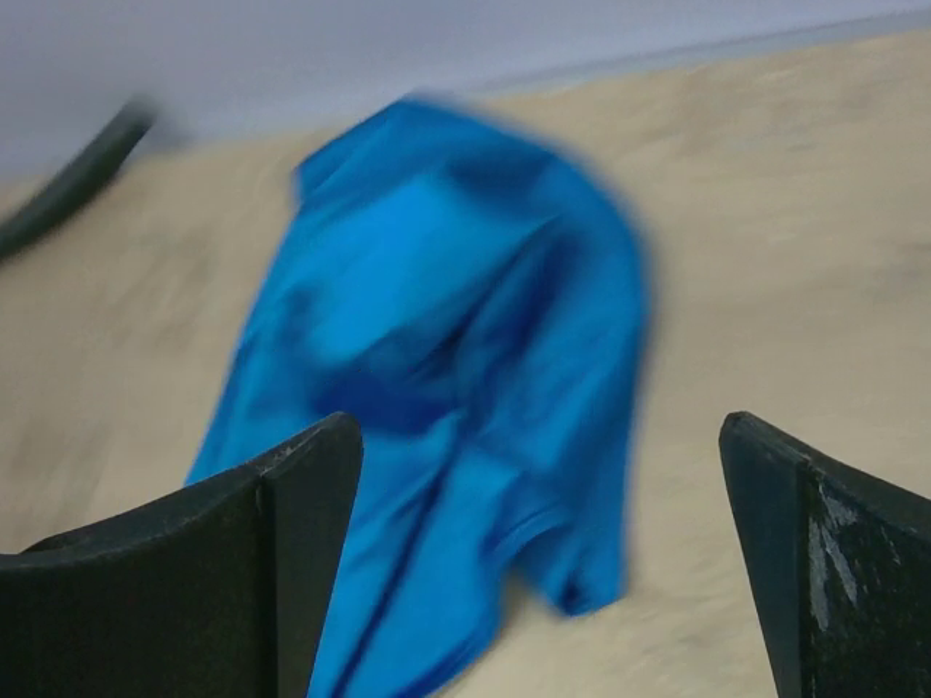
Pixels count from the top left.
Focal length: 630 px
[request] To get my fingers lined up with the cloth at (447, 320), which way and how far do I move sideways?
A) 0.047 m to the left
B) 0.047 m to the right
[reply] A
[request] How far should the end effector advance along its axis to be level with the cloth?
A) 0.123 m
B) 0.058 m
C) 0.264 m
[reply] A
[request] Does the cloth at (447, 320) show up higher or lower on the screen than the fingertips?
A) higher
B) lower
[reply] A
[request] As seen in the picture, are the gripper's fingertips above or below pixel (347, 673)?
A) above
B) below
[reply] A
